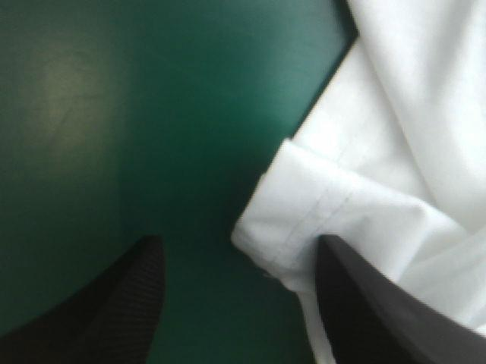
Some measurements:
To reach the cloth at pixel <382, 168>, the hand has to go right.
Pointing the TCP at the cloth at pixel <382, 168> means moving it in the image up.
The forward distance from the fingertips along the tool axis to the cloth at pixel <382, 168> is 0.7 in.
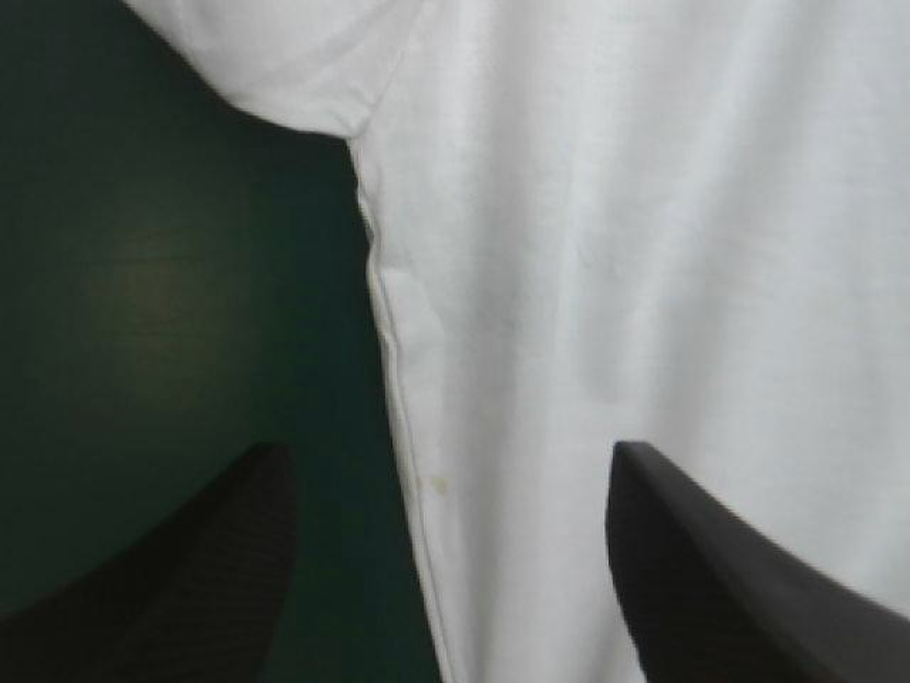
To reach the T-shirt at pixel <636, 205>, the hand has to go right.
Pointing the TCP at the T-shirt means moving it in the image up.
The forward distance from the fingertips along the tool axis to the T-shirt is 3.2 in.
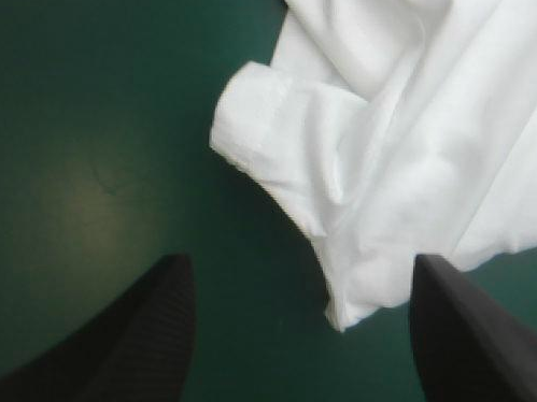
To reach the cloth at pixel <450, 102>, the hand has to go right.
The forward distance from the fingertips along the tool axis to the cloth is 5.4 in.
